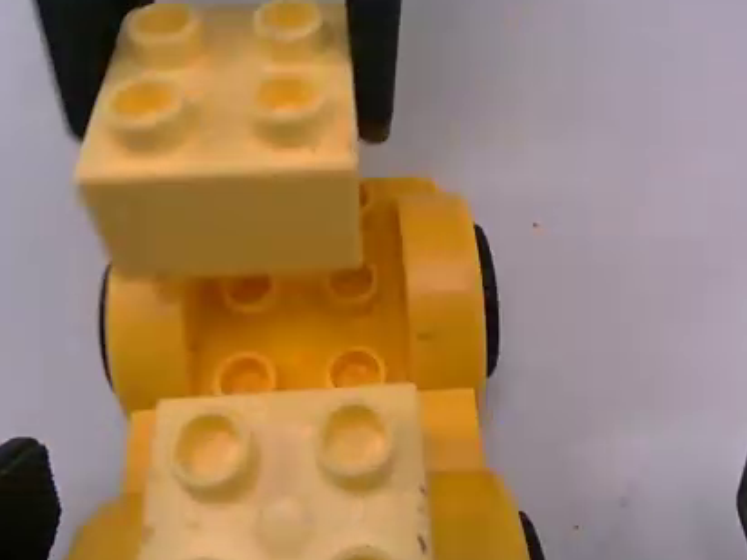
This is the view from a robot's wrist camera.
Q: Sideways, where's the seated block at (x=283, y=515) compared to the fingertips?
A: 1.2 centimeters left.
